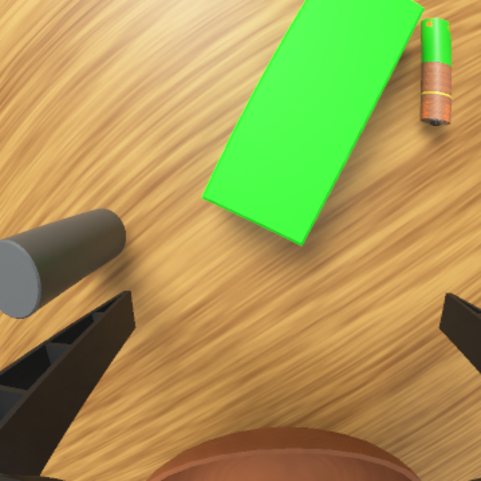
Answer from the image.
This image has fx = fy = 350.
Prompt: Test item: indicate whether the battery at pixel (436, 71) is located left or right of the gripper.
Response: The battery at pixel (436, 71)? right.

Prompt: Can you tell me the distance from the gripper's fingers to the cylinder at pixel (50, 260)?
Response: About 8.0 centimetres from the cylinder at pixel (50, 260).

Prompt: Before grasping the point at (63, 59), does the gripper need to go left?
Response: Yes.

